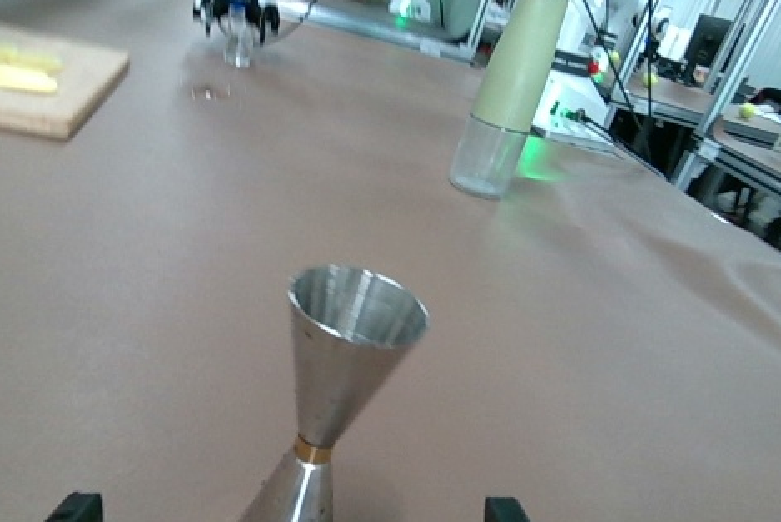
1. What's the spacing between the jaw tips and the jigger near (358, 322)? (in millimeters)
about 77 mm
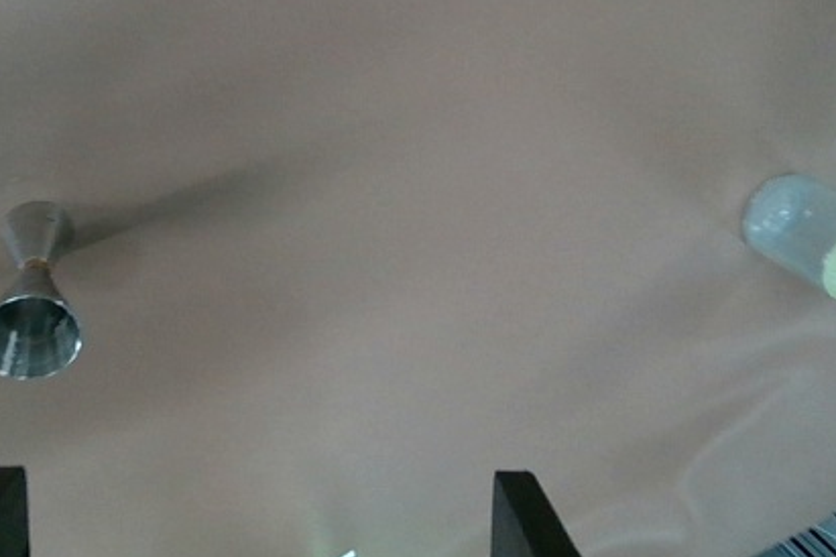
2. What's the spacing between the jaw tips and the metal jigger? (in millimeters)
about 253 mm
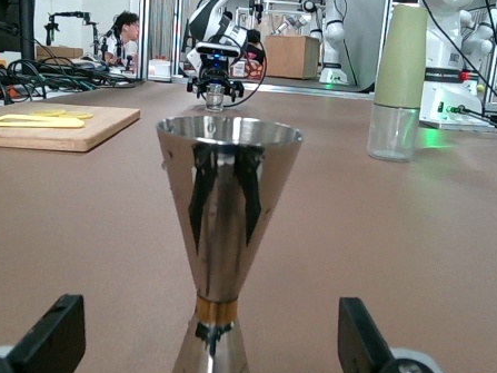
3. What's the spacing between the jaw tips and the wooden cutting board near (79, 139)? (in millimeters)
about 450 mm
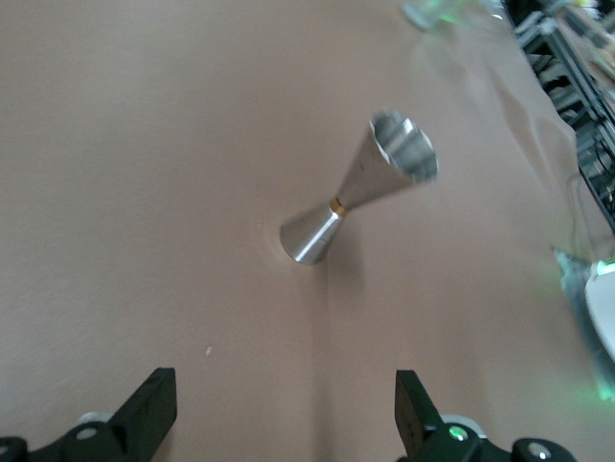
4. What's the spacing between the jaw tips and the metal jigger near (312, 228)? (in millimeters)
about 114 mm
